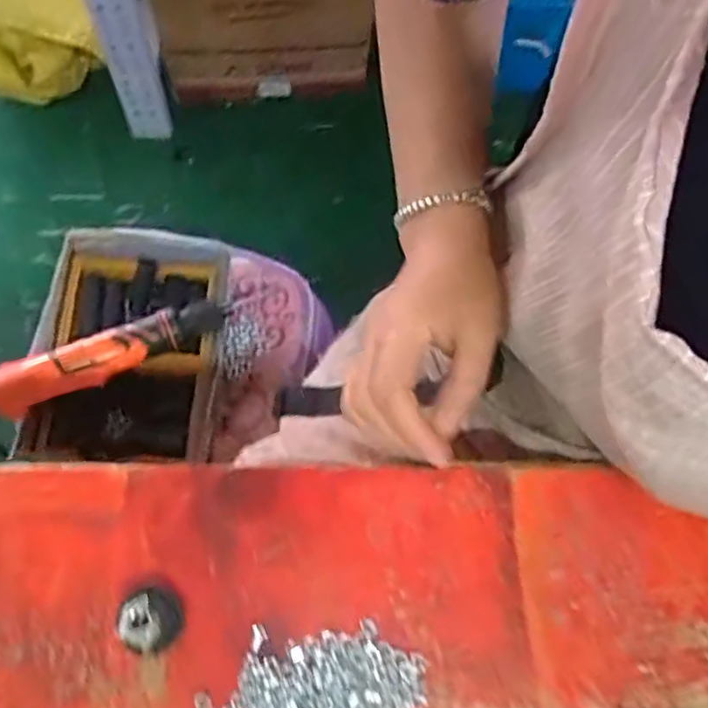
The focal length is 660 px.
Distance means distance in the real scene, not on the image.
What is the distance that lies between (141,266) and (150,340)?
0.329ft

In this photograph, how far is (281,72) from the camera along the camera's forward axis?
4.520 ft

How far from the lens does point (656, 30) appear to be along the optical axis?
20.0cm

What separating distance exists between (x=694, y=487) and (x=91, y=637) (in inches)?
10.92

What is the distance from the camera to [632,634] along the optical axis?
1.066 ft

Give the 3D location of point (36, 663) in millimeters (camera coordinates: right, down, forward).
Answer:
(-157, 153, 297)

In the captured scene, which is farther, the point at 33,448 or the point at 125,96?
the point at 125,96

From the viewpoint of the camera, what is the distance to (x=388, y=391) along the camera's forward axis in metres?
0.32

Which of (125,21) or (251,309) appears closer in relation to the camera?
(251,309)

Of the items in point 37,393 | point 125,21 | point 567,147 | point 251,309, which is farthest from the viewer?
point 125,21

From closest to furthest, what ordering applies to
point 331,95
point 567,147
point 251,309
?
1. point 567,147
2. point 251,309
3. point 331,95

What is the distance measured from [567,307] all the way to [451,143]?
0.16 metres

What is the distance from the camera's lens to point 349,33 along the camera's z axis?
1334 mm

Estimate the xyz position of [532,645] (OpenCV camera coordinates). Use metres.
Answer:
(0.088, 0.144, 0.319)

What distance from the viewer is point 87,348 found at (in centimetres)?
59.8

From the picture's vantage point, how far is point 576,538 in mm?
344

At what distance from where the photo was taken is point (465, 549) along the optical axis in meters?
0.33

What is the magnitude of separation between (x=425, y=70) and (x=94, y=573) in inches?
12.84

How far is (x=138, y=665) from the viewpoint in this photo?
11.70 inches

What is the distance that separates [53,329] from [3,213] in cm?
81.6

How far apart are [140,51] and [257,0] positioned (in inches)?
8.93

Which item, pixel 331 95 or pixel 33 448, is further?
pixel 331 95

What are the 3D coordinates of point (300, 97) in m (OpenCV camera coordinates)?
(-0.117, -0.522, 1.442)
